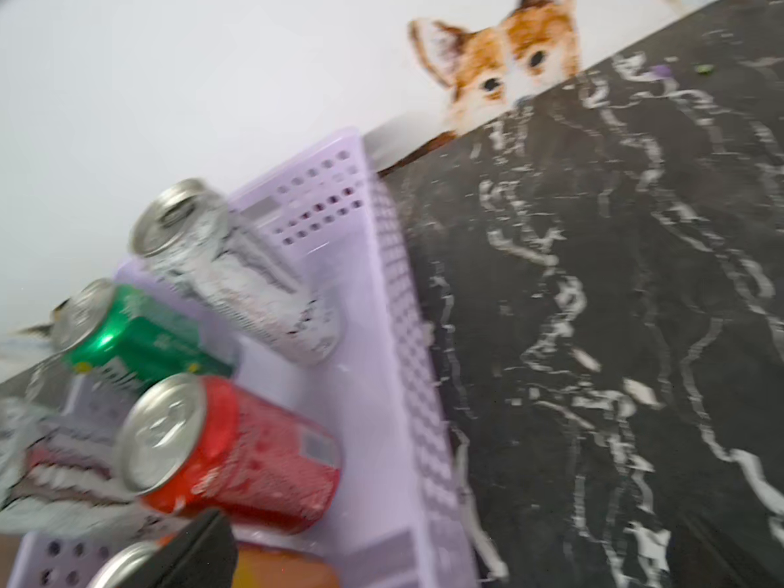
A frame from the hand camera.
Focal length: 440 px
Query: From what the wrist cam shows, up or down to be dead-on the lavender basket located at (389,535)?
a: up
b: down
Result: b
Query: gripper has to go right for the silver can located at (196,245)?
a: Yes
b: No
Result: b
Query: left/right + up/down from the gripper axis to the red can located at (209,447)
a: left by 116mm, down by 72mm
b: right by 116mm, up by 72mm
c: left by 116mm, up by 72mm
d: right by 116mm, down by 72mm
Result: a
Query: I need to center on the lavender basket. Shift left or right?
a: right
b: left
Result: b
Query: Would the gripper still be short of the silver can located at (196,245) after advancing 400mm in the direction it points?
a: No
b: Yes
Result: a
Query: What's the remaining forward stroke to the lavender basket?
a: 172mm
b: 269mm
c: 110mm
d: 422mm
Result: c
